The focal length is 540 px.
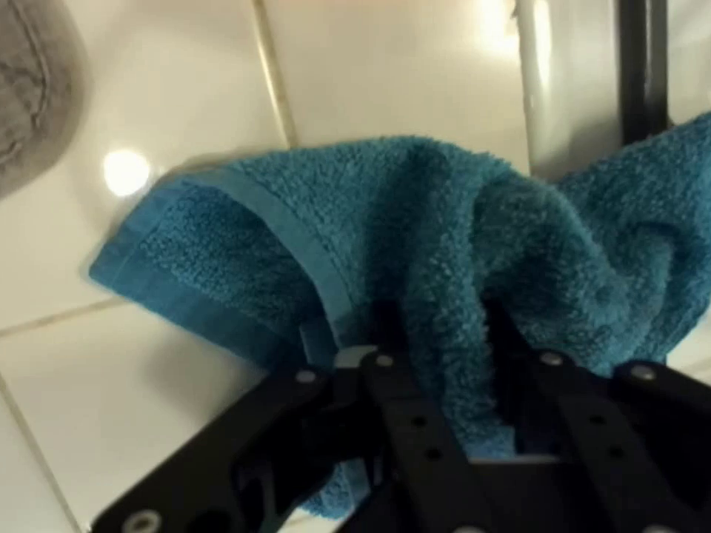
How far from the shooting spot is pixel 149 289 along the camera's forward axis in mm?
171

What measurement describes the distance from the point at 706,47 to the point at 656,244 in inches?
4.61

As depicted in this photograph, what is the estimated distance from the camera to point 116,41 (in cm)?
15.4

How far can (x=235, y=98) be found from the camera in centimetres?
16.7

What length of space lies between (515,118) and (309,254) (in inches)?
3.97

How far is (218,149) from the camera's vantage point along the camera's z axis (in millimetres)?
170

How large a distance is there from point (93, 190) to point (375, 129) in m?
0.091

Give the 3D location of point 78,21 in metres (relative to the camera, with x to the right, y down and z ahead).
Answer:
(-0.077, -0.069, 0.150)

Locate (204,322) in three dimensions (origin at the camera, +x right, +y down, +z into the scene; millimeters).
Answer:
(-50, 19, 178)

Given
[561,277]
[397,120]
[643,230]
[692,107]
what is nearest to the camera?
[561,277]

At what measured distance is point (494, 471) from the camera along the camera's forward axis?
9.2cm

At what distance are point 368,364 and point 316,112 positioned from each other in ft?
0.293

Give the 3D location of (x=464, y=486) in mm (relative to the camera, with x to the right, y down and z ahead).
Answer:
(16, 32, 78)

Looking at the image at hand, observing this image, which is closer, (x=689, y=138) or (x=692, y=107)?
(x=689, y=138)

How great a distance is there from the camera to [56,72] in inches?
5.85

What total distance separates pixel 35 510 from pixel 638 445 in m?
0.193

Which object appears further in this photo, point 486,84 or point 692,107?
point 692,107

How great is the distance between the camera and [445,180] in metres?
0.142

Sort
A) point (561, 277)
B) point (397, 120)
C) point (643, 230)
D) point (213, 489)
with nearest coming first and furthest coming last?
point (213, 489), point (561, 277), point (643, 230), point (397, 120)

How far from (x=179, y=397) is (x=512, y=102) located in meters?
0.157

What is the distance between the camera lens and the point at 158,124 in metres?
0.163

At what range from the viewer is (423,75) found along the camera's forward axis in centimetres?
18.2

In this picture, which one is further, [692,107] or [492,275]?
[692,107]
